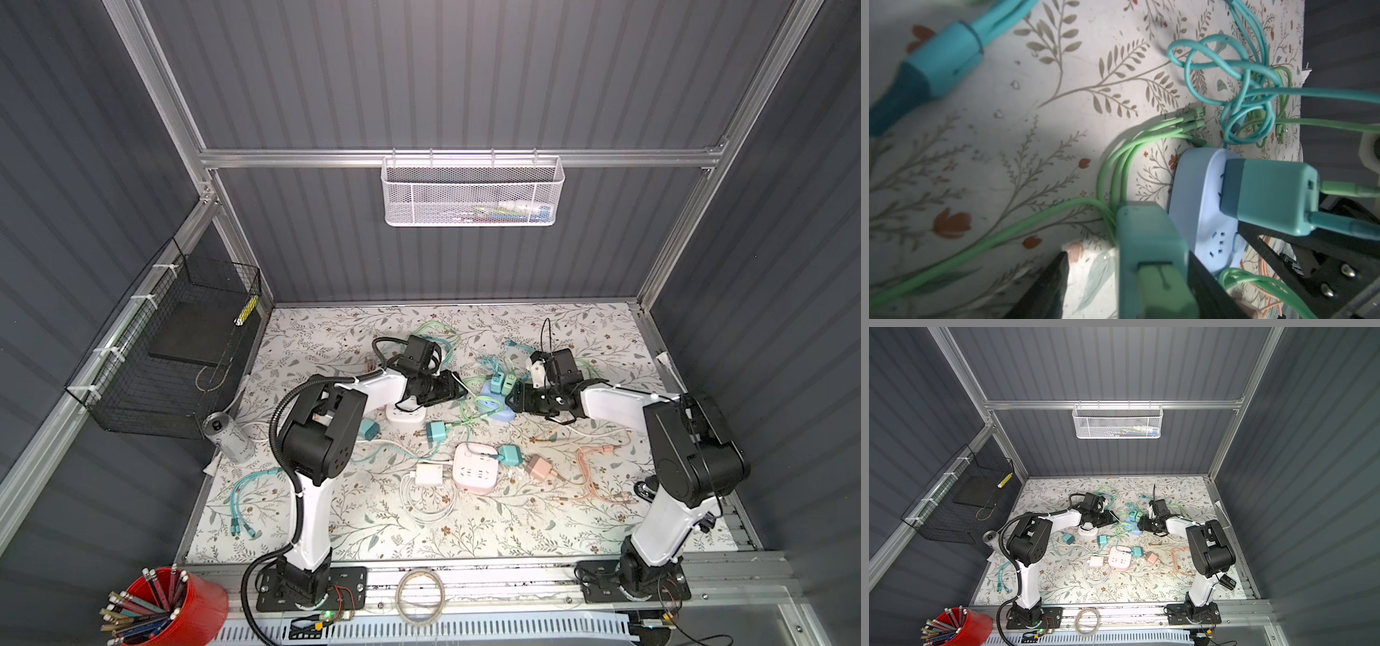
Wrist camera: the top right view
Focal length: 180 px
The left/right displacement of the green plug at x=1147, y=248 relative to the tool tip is 0.4 inches to the right.
